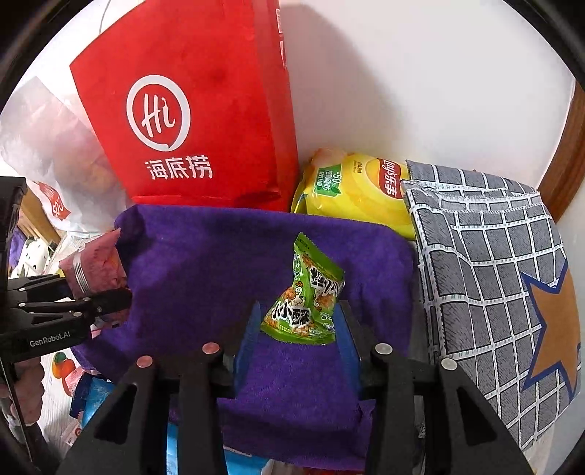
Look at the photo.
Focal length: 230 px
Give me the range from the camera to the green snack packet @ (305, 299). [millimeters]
153
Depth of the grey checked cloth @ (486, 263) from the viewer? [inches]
6.9
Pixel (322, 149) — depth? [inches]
10.7
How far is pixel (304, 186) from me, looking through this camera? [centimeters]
23.4
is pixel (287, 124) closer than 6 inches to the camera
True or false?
False
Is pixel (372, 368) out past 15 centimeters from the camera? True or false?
False
